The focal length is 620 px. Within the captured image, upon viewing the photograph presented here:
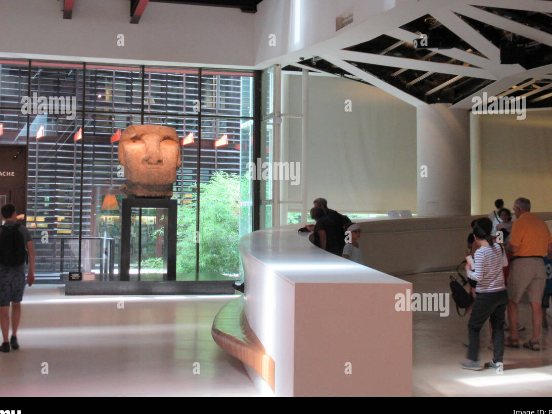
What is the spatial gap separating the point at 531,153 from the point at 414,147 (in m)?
4.85

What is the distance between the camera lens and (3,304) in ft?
24.3

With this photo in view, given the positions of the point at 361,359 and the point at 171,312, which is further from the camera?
the point at 171,312

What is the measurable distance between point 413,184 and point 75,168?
10590mm

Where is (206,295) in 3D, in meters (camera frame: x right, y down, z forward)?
(-1.44, 1.84, 12.91)

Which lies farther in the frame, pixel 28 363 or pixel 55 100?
pixel 55 100

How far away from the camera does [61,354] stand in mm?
7330

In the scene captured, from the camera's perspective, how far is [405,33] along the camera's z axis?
37.7ft

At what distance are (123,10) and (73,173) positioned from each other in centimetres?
434

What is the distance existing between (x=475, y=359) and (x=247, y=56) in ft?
38.5

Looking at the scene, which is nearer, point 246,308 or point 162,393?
point 162,393

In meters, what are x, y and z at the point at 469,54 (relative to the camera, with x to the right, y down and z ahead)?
(3.85, -3.04, 12.35)

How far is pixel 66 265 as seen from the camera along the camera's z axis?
52.3ft

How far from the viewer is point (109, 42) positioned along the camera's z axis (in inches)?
606

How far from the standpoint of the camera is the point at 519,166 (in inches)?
864

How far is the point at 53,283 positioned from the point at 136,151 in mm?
4744

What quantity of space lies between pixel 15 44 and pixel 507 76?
37.7 ft

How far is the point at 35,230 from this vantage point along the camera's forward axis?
15.8 metres

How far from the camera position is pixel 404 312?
4123 millimetres

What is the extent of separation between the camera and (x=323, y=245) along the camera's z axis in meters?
7.79

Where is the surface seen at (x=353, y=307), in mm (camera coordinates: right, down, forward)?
(509, 661, 4094)
